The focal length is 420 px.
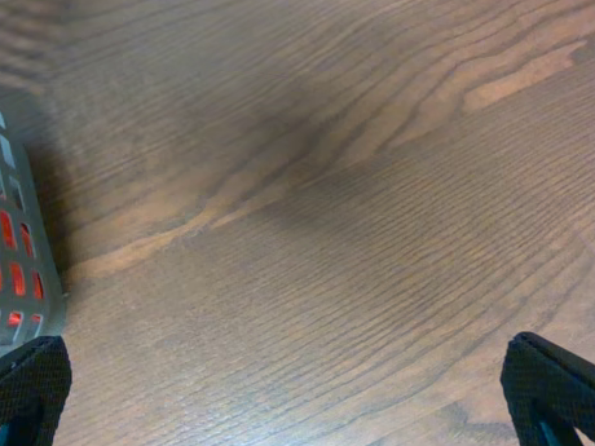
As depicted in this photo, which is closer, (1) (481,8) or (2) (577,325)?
(2) (577,325)

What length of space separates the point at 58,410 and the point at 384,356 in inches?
9.70

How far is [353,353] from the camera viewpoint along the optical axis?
0.965 feet

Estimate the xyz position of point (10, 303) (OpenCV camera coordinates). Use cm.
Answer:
(-16.1, 4.5, 23.0)

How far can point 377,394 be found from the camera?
0.286m

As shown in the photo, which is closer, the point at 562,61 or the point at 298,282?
the point at 298,282

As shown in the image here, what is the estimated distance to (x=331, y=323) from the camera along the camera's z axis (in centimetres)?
30.0

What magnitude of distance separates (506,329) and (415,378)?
0.236 ft

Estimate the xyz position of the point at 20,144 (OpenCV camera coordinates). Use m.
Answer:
(-0.226, -0.064, 0.332)

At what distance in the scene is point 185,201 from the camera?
33.1cm

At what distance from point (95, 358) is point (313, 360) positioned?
159 mm

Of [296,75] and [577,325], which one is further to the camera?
[296,75]

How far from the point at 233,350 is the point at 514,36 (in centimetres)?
34.4

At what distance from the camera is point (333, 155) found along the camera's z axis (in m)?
0.335

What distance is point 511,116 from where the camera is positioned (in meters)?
0.337

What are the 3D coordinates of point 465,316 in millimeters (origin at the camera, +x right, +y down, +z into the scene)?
(117, 65, 298)

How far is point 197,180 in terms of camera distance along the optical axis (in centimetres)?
33.5

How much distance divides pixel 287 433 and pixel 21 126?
1.102 feet

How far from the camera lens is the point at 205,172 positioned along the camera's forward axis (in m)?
0.336

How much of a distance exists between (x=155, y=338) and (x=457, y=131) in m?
0.280

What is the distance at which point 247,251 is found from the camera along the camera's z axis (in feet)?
1.041
